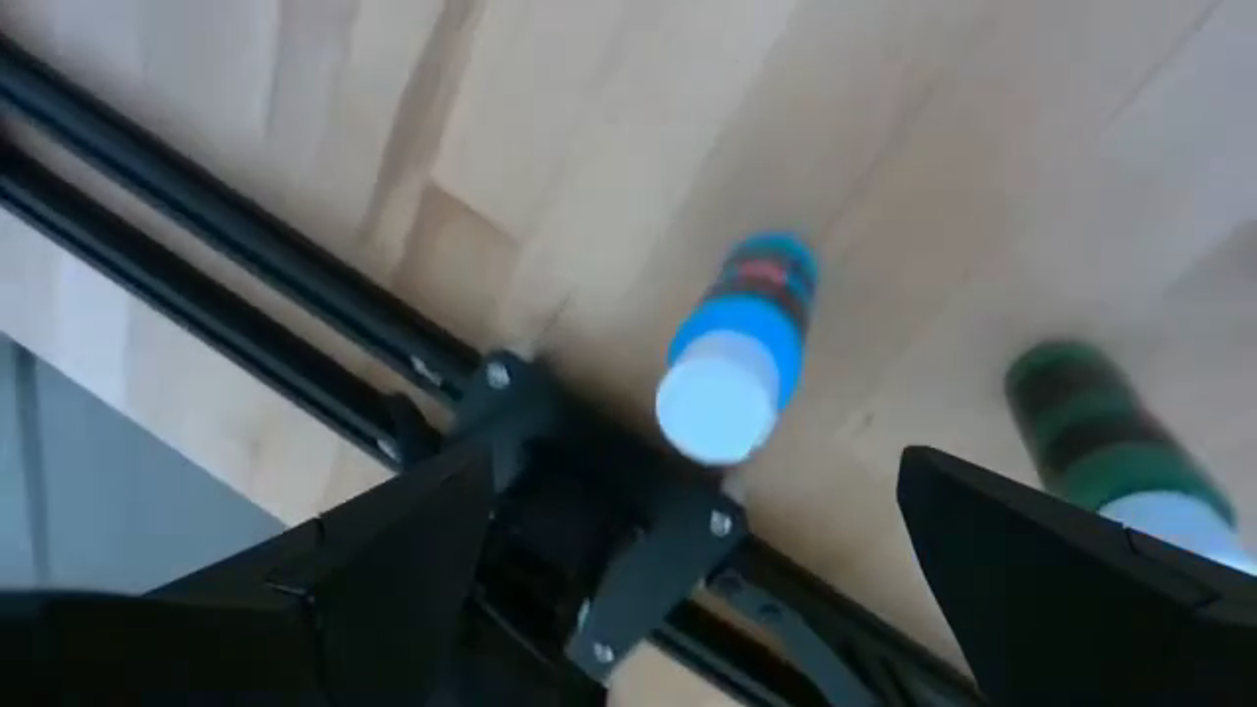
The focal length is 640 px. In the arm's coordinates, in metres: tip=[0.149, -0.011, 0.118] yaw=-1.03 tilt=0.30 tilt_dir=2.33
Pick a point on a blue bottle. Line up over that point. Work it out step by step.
Blue bottle: at (737, 352)
Spot straight below the gripper: (729, 378)
Offset right in the image ~ 0.000 m
Offset up in the image ~ 0.004 m
Image right, in the arm's axes = (cos(yaw), sin(yaw)) = (cos(-1.03), sin(-1.03)) = (0.515, -0.857)
Image up, in the arm's axes = (-sin(yaw), cos(yaw)) = (0.857, 0.515)
Move = offset right * image right + offset up * image up = 0.000 * (0.515, -0.857) + 0.004 * (0.857, 0.515) = (0.003, 0.002) m
Goal = tip + move = (0.149, -0.011) + (0.003, 0.002) = (0.152, -0.009) m
Distance to move = sqrt(0.003**2 + 0.002**2) = 0.004 m
Already lined up (within 0.02 m)? 0.004 < 0.02, so yes
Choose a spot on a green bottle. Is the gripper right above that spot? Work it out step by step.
Green bottle: at (1110, 436)
Spot straight below the gripper: (729, 378)
Offset right in the image ~ 0.092 m
Offset up in the image ~ -0.021 m
Image right, in the arm's axes = (cos(yaw), sin(yaw)) = (cos(-1.03), sin(-1.03)) = (0.515, -0.857)
Image up, in the arm's axes = (-sin(yaw), cos(yaw)) = (0.857, 0.515)
Move = offset right * image right + offset up * image up = 0.092 * (0.515, -0.857) + (-0.021) * (0.857, 0.515) = (0.029, -0.090) m
Goal = tip + move = (0.149, -0.011) + (0.029, -0.090) = (0.178, -0.101) m
Distance to move = sqrt(0.029**2 + (-0.090)**2) = 0.095 m
Lined up (within 0.02 m)? 0.095 >= 0.02, so no
